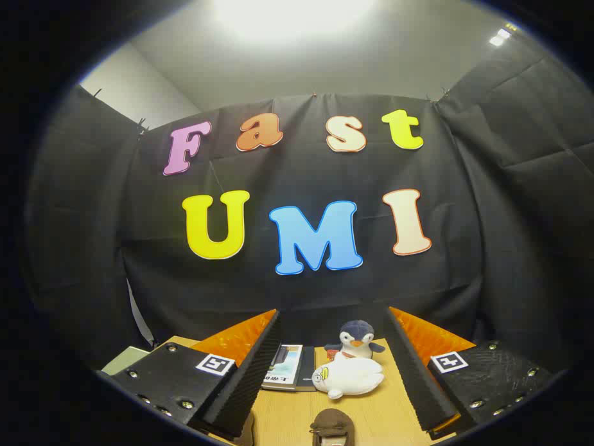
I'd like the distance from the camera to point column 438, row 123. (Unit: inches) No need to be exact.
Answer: 32 in.
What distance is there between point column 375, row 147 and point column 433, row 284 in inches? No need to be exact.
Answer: 29 in.
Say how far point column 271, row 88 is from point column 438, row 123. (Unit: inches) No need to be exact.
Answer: 92 in.
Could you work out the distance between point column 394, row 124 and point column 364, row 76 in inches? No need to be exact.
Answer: 64 in.
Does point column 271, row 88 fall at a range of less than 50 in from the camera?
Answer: No.
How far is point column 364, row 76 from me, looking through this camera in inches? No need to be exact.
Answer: 69 in.
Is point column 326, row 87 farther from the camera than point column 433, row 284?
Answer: Yes.
